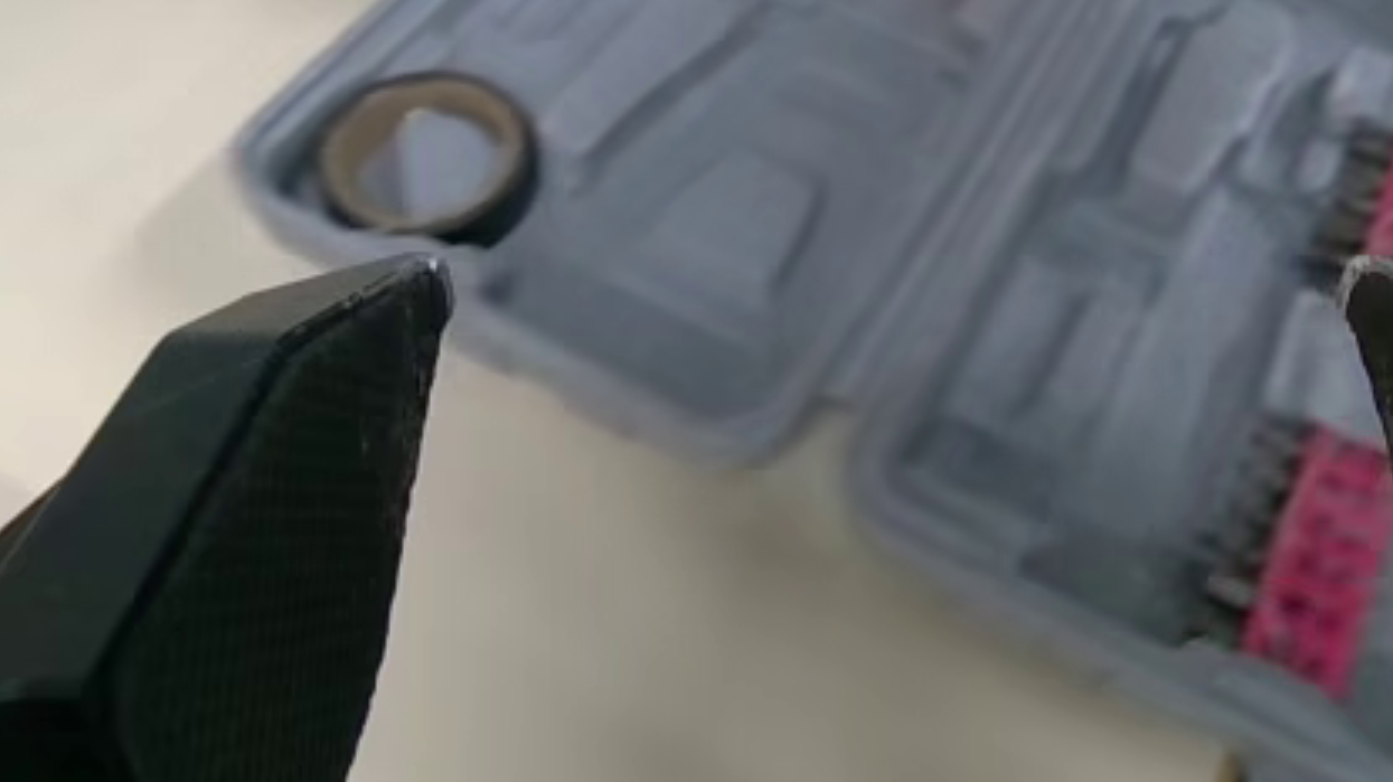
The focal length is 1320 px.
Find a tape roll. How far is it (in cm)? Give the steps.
Pixel: (364, 125)
Edge pixels: (317, 157), (535, 157)
Size in the image = 535 - 317 = 218 px
Real size ≈ 4.2 cm
Depth = focal length · real size / size in the image = 1320 · 4.2 / 218 = 25.4 cm
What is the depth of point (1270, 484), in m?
0.226
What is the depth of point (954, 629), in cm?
21.7
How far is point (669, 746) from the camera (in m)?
0.202
